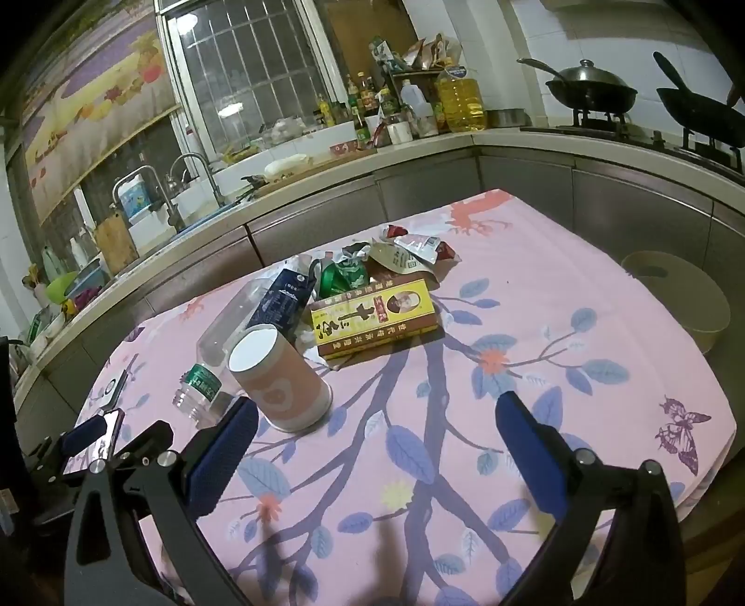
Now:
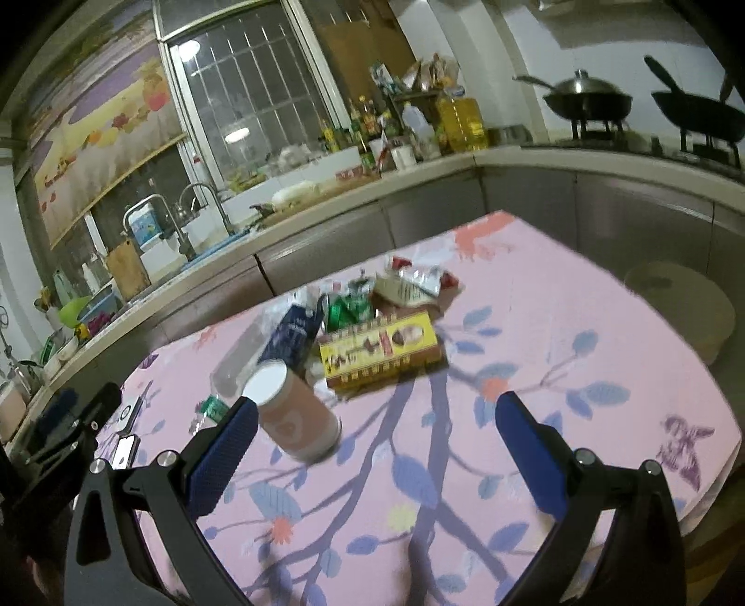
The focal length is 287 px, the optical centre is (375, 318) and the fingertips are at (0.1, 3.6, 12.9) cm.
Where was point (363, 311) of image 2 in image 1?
[357, 278]
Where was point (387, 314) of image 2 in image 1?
[382, 281]
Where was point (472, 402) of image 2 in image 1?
[469, 373]
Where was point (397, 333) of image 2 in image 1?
[393, 299]
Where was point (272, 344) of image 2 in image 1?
[261, 309]
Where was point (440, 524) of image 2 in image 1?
[438, 501]
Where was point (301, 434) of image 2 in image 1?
[291, 404]
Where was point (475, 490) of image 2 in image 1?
[473, 465]
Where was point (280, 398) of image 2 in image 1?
[268, 364]
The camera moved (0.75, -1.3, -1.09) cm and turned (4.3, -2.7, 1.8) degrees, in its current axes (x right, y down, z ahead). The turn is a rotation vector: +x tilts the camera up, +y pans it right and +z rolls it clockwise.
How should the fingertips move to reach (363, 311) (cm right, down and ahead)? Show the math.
Match in image 1: (357, 278)
Lens distortion: small
Corrected for the turn = (357, 278) rotated by (-4.3, 2.7, -1.8) degrees = (370, 300)
Shift in y = 300 - 311 = -11 px
Pixels from centre = 300 - 318 = -18 px
Depth = (focal length * move down - pixels from centre * move ahead) / shift = (287 * (-1.3) - (-18) * (-1.09)) / (-11) = (-373.1 - 19.62) / (-11) = -392.72 / (-11) = 35.7 cm
Right of the camera = (x - centre x) * depth / focal length = (363 - 375) * 35.7 / 287 = -1.5 cm
Down from the camera = (y - centre y) * depth / focal length = (311 - 318) * 35.7 / 287 = -0.9 cm
Offset = (right, down, depth) - fingertips = (-1.5, -0.9, 35.7) - (0.1, 3.6, 12.9) = (-1.6, -4.5, 22.8) cm
Between the fingers? no
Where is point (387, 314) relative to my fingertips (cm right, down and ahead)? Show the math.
Match in image 1: (382, 281)
Lens distortion: too large to triangulate
Depth by eye: about 32.6 cm
Right of the camera = (x - centre x) * depth / focal length = (387 - 375) * 32.6 / 287 = 1.4 cm
Down from the camera = (y - centre y) * depth / focal length = (314 - 318) * 32.6 / 287 = -0.5 cm
Offset = (right, down, depth) - fingertips = (1.4, -0.5, 32.6) - (0.1, 3.6, 12.9) = (1.3, -4.1, 19.7) cm
Between the fingers? no
